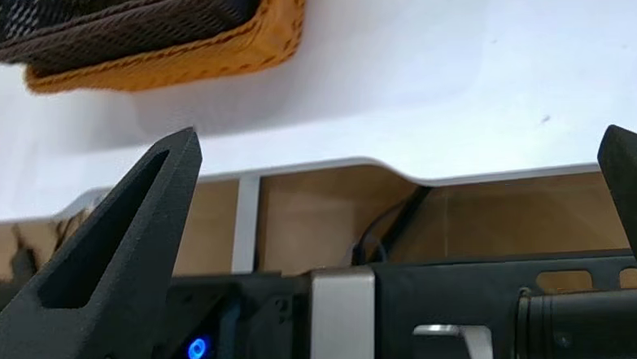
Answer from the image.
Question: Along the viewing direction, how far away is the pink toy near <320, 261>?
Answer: not in the image

Question: Locate the orange-tan basket with one point.
Answer: <219, 55>

